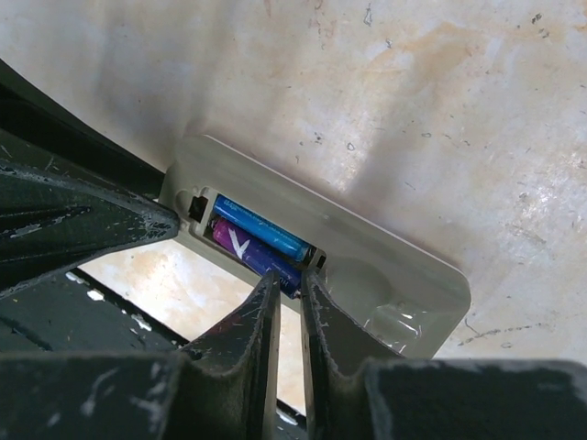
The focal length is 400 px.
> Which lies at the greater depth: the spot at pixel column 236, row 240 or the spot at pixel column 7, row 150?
The spot at pixel column 236, row 240
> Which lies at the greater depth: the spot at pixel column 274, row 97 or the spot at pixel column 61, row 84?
The spot at pixel column 61, row 84
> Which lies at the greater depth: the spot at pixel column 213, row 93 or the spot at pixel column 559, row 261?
The spot at pixel column 213, row 93
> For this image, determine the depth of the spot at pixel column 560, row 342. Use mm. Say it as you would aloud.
One hundred fifty-one millimetres
